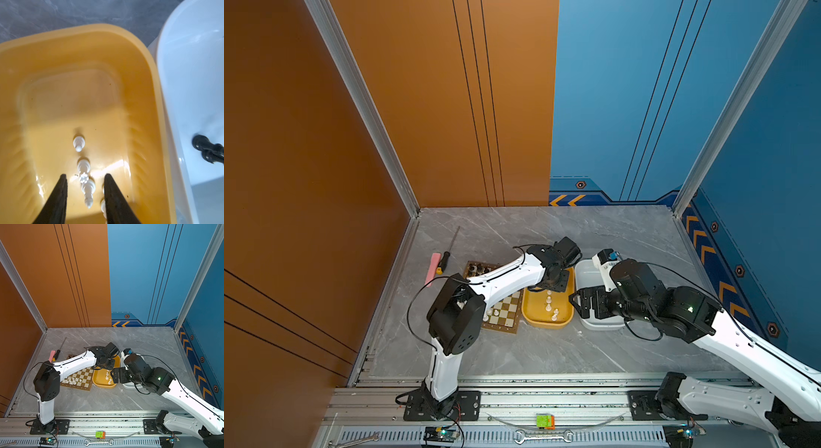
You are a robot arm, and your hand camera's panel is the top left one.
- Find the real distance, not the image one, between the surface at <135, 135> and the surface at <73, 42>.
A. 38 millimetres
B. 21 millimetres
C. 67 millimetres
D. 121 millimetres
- D.
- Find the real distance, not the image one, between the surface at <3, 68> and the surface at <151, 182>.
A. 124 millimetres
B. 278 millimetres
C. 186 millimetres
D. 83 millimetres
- C.
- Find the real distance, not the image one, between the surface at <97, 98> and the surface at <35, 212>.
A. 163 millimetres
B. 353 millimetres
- A.
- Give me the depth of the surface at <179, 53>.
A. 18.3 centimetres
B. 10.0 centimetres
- A.
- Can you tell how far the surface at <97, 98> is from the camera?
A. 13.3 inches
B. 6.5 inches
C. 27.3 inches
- B.
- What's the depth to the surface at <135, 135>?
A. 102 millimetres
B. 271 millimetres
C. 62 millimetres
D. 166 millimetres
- D.
